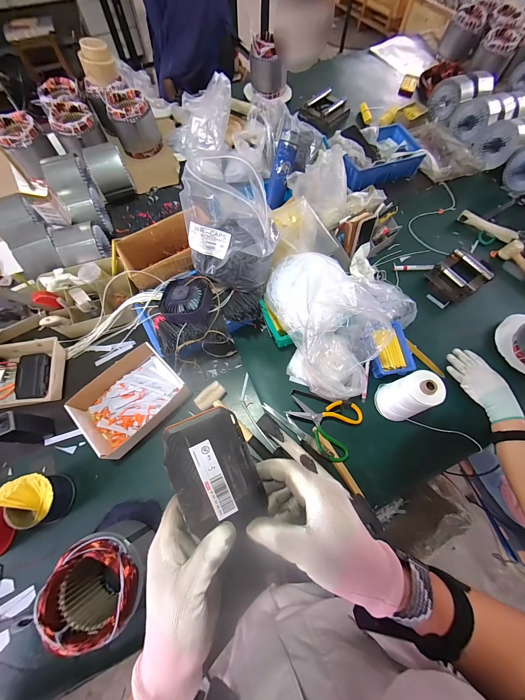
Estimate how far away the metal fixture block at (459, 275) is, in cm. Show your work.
Opposite edges: (429, 299), (478, 260)
Actual span ≈ 19.8 cm
Apparent span = √((478 - 429)² + (299 - 260)²) = 63 px
Focal length ≈ 270 px
Depth = focal length · actual span / apparent span = 270 · 19.8 / 63 = 84.9 cm
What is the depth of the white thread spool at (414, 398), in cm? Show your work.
Opposite edges: (376, 408), (443, 381)
Actual span ≈ 17.3 cm
Apparent span = √((443 - 376)² + (408 - 381)²) = 72 px
Depth = focal length · actual span / apparent span = 270 · 17.3 / 72 = 64.9 cm
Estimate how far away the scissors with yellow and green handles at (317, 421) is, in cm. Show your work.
Opposite edges: (292, 396), (363, 418)
Actual span ≈ 18.6 cm
Apparent span = √((363 - 292)² + (418 - 396)²) = 74 px
Depth = focal length · actual span / apparent span = 270 · 18.6 / 74 = 67.9 cm
